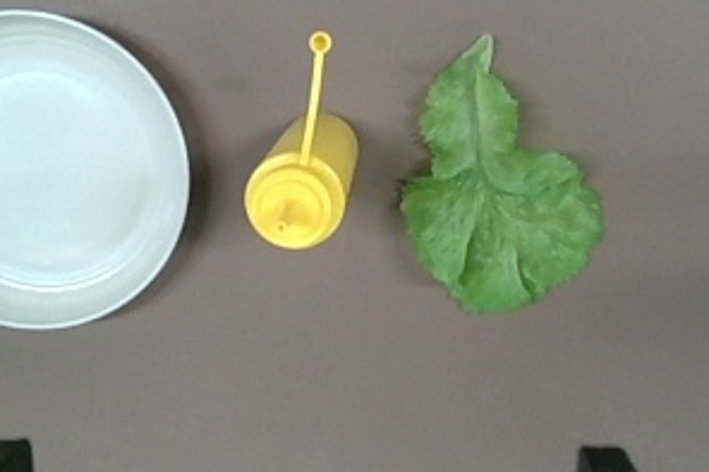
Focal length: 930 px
If the camera photo were rotated 180 degrees, which side of the yellow squeeze bottle at 298,185 would the green lettuce leaf appear on: right or left?
=> Left
Which one, the yellow squeeze bottle at 298,185 or the green lettuce leaf, is not the leftmost of the two?
=> The green lettuce leaf
